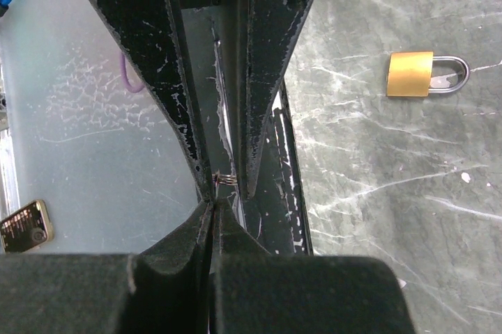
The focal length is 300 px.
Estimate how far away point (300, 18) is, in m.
0.076
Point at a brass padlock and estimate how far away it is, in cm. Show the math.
Position in the image: (411, 64)
Edges: (428, 51), (428, 94)
Size in pixels = 94 - 51 = 43 px
Physical size ≈ 3.4 cm
Depth = focal length × physical size / size in pixels = 300 × 3.4 / 43 = 23.7 cm
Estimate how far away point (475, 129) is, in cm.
23.9
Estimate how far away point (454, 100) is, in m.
0.245
